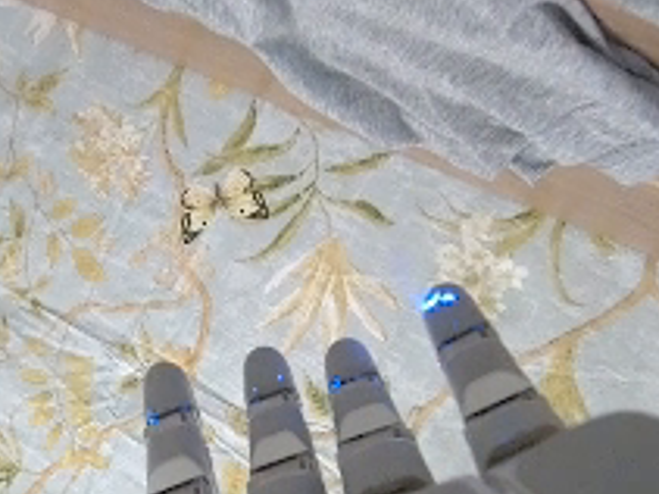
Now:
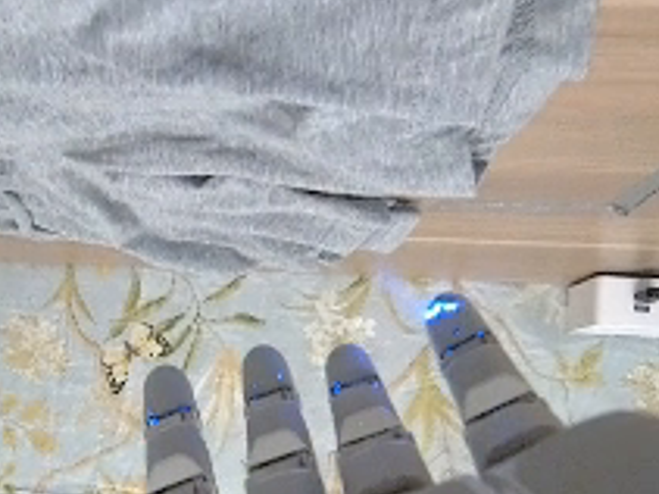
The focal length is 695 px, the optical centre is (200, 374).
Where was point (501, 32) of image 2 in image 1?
out of view
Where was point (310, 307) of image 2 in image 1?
[454, 226]
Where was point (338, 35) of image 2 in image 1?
out of view
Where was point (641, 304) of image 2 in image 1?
out of view
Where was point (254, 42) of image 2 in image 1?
out of view
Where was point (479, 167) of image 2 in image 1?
out of view
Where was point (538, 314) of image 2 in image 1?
out of view
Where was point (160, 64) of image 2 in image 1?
out of view
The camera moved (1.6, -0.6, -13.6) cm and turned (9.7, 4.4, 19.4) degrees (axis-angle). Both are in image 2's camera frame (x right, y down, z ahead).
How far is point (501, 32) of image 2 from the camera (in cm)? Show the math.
In image 1: out of view, so can't triangulate
Estimated depth ≈ 22.8 cm
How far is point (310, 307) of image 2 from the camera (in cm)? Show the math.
In image 1: (454, 226)
Lens distortion: small, but non-square pixels can throw off triangulation
Estimated depth ≈ 75.7 cm
